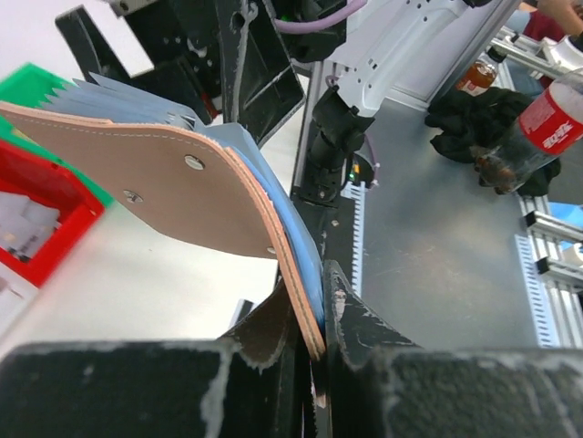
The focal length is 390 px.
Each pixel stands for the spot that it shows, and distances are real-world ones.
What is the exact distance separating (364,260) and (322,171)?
172mm

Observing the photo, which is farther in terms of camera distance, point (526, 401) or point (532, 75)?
point (532, 75)

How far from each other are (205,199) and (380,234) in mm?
556

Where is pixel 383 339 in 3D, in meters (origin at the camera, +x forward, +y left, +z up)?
(0.076, -0.018, -0.024)

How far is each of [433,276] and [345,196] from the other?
0.201m

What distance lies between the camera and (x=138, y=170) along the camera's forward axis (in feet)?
0.462

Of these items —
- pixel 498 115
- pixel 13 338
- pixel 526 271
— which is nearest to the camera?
pixel 13 338

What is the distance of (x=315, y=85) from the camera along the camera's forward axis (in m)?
0.827

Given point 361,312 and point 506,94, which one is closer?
point 361,312

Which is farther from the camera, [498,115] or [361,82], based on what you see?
[498,115]

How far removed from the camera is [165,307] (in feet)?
1.638

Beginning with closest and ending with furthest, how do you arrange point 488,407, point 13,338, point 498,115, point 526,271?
point 488,407 < point 13,338 < point 526,271 < point 498,115

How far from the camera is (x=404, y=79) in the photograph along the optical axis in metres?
0.891

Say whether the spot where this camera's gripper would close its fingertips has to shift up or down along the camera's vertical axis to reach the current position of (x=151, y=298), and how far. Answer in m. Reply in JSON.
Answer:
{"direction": "down", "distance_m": 0.080}

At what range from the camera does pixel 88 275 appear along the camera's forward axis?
494 mm

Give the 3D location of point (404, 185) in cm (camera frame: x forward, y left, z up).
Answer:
(74.6, -21.8, 6.4)

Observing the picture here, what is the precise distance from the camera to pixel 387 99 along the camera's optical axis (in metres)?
0.882

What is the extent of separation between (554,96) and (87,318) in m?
0.786

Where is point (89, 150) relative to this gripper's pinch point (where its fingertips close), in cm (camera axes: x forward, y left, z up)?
(-0.8, 7.8, 4.3)

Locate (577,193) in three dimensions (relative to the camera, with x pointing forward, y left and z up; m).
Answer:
(2.572, -1.985, 0.174)

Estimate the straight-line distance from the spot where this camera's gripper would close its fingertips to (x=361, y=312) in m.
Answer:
0.055

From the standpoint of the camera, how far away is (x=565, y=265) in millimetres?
734

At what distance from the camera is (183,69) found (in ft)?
0.866

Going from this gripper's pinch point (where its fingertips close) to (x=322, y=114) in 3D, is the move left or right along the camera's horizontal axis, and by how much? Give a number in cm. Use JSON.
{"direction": "right", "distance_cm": 3.9}

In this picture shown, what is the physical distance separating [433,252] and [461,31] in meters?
0.465

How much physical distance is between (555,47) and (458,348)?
4.019ft

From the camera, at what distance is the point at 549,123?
655 mm
